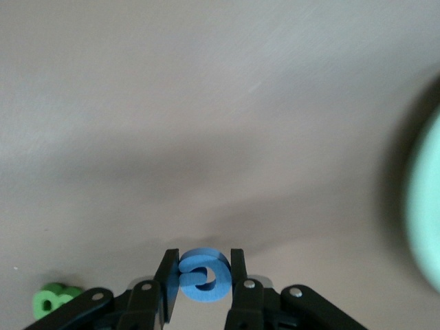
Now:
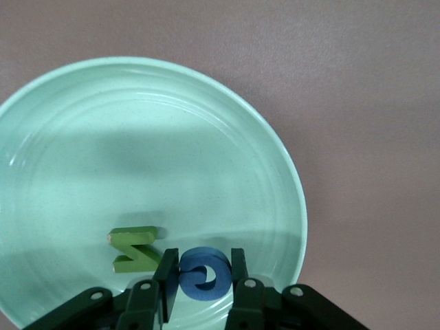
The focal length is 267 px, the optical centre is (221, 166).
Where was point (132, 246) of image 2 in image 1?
out of view
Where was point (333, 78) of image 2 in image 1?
out of view
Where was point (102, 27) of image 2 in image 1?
out of view
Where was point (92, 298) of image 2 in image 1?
on the gripper
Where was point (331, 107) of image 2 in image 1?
out of view
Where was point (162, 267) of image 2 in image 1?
on the gripper
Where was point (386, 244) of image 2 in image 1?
out of view
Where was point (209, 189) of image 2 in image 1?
out of view
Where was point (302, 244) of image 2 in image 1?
out of view
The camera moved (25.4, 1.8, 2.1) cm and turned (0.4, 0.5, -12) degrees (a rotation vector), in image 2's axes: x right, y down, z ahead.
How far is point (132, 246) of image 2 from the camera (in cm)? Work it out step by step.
In image 1: out of view, so can't triangulate
Depth ≈ 17.1 cm
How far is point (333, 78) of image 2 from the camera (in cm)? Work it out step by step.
In image 1: out of view, so can't triangulate
Depth ≈ 15.8 cm
